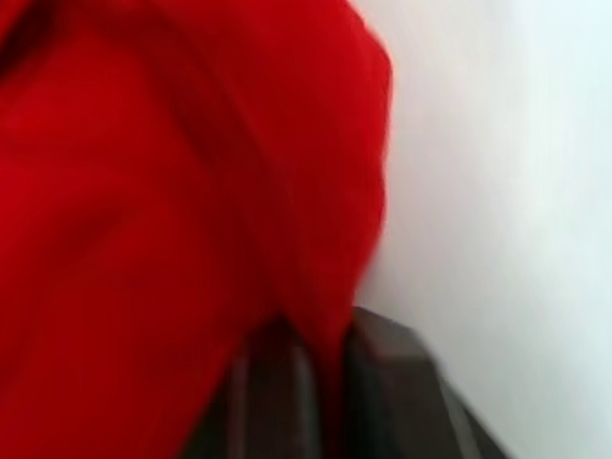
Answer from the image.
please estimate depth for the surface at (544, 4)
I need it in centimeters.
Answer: About 10.6 centimeters.
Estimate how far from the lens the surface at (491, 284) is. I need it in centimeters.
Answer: The depth is 9.7 centimeters.
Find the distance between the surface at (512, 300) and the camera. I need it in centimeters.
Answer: Depth: 9.6 centimeters.
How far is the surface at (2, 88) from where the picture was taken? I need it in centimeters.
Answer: Roughly 10.6 centimeters.
